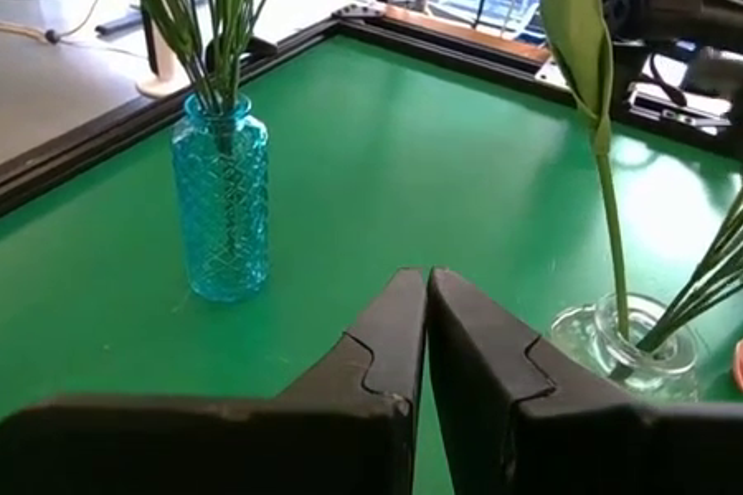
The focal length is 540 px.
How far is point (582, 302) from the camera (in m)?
0.39
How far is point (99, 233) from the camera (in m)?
0.39
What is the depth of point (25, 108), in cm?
218.1
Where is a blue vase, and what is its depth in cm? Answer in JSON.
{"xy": [218, 141], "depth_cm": 27.6}
